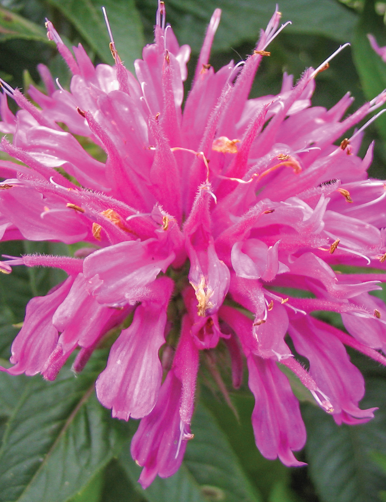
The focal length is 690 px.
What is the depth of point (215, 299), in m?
0.095
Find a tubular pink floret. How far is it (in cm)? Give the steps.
Position in the image: (47, 261)
Endpoints: (3, 255), (82, 265)
Span in the image = √((82 − 3)² + (265 − 255)²) = 80 px
Actual span ≈ 1.2 cm
Depth = focal length × actual span ÷ span in the image = 690 × 1.2 ÷ 80 = 10.3 cm
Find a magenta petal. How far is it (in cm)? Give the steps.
Position in the image: (137, 359)
Endpoints: (118, 418), (164, 277)
Span in the image = √((164 − 118)² + (418 − 277)²) = 148 px
Actual span ≈ 2.1 cm
Depth = focal length × actual span ÷ span in the image = 690 × 2.1 ÷ 148 = 9.8 cm
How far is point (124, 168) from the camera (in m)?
0.108
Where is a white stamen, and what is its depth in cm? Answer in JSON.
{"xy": [347, 250], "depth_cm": 10.1}
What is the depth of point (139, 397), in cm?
9.3
